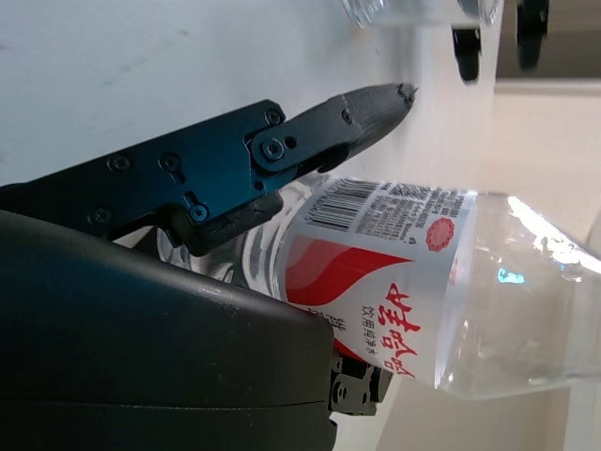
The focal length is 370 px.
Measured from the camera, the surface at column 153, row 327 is 6 centimeters away.
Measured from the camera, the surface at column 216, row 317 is 6 centimeters away.
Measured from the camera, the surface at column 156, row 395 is 6 centimeters away.
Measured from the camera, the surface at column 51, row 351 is 5 centimeters away.
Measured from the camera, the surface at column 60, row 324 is 5 centimeters away.
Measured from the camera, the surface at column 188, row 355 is 6 centimeters away.
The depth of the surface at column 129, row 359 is 5 centimeters.
